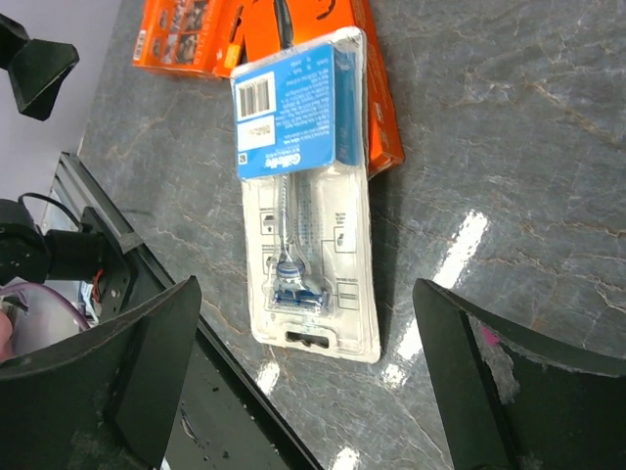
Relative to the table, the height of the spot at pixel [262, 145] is 49 mm.
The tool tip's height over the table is 93 mm.
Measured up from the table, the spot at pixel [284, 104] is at 51 mm.
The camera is 206 mm above the table.
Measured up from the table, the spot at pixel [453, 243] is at 0 mm.
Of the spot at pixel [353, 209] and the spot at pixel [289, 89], the spot at pixel [289, 89] is higher.
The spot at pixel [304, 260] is 25 mm above the table.
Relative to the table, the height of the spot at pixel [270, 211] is 25 mm.
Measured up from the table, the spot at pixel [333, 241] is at 18 mm.
